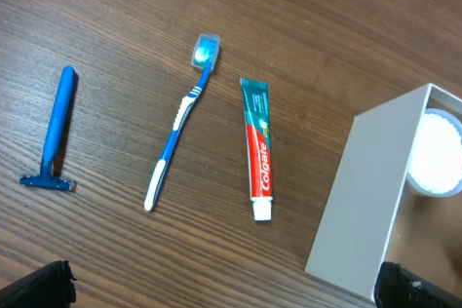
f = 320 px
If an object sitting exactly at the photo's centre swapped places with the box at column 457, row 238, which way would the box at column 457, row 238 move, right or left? left
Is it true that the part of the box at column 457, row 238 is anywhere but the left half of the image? yes
